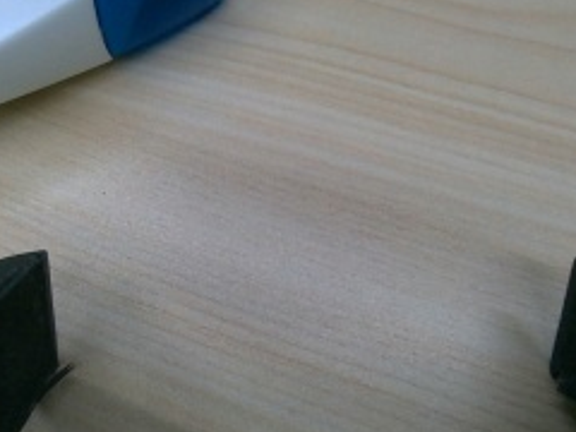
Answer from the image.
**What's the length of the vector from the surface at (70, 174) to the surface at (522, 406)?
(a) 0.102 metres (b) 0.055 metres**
(a) 0.102 metres

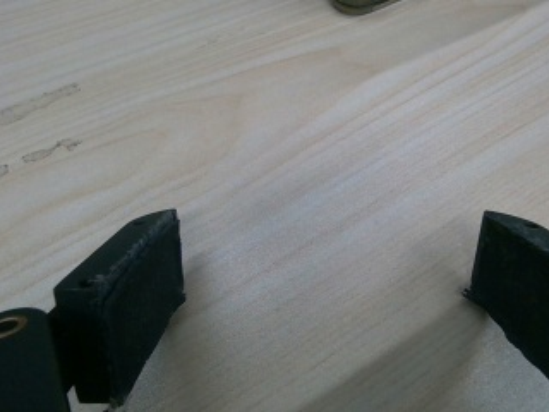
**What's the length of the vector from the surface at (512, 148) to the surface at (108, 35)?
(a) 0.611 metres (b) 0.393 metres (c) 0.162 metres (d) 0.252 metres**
(c) 0.162 metres

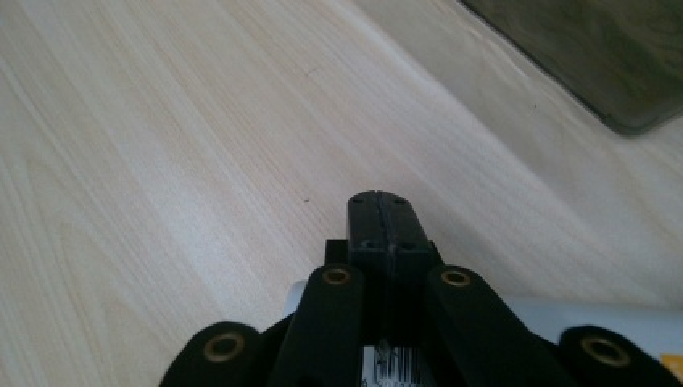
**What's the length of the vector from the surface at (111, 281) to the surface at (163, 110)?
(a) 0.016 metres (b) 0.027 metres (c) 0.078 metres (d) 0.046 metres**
(c) 0.078 metres

